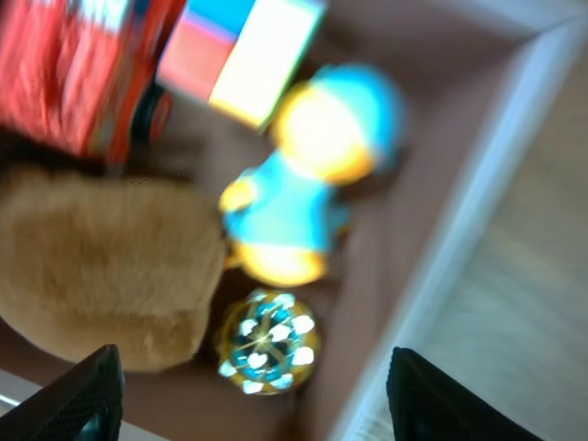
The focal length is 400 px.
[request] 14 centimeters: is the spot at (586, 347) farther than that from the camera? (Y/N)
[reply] Y
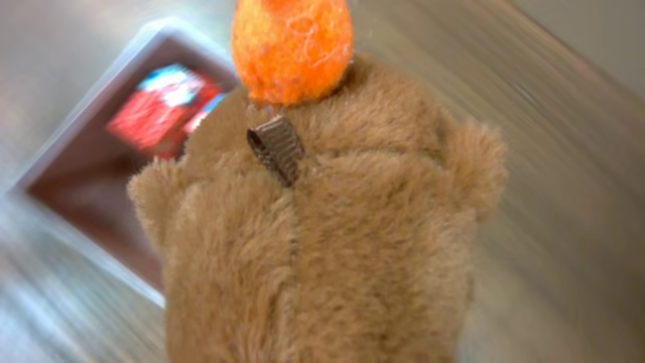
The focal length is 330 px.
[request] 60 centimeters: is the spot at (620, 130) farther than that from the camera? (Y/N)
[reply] N
